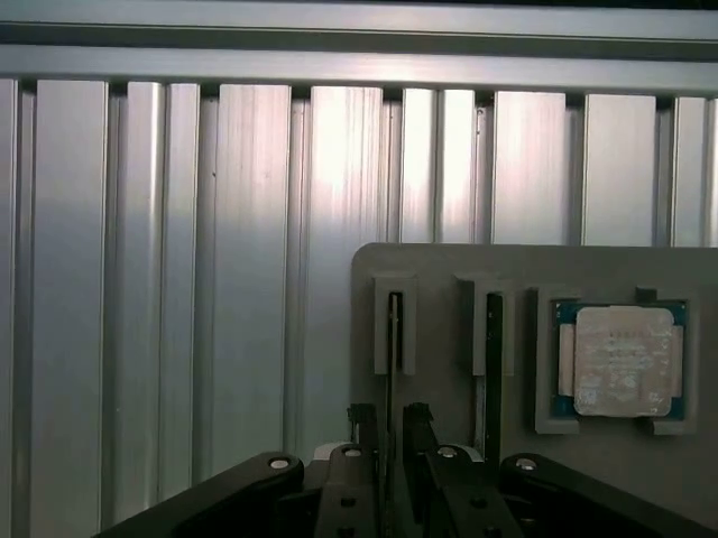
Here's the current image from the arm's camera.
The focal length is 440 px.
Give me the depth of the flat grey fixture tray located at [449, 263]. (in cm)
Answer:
That's 18.5 cm.
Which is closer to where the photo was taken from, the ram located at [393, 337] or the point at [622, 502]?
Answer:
The point at [622, 502] is nearer the lens.
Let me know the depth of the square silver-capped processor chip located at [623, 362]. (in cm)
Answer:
I'd estimate 17.0 cm.
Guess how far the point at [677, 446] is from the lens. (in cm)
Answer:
It's about 18.3 cm away.
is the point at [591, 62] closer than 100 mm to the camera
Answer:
No.
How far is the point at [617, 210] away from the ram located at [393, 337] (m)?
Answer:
I'd say 0.117 m.
